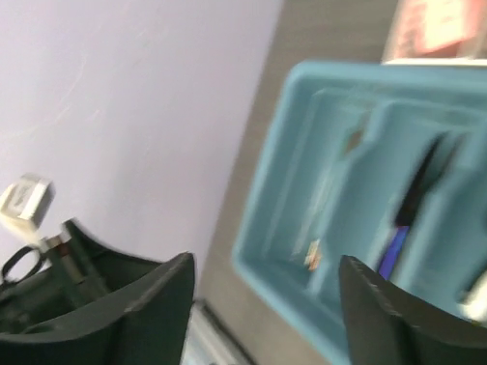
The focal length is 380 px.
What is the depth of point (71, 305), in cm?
32.1
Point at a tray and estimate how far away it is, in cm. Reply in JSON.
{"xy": [353, 128], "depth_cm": 50.4}
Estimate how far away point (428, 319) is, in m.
0.084
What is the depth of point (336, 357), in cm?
37.2
